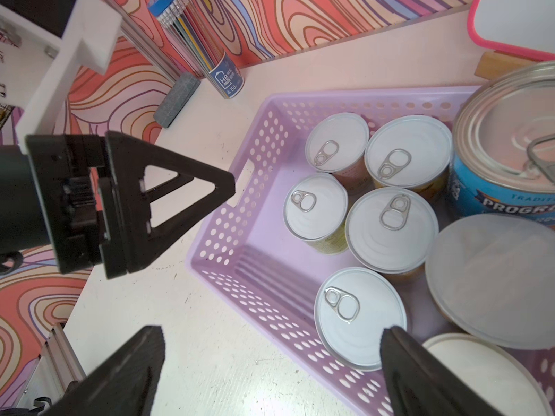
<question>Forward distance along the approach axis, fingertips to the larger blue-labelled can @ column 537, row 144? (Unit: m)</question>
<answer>0.080 m</answer>
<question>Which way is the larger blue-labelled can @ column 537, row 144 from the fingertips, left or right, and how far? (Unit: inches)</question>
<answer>Right 6.2 in</answer>
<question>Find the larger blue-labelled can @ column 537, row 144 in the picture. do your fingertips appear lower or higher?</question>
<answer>Lower</answer>
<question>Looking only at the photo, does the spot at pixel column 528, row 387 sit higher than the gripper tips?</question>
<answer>No</answer>
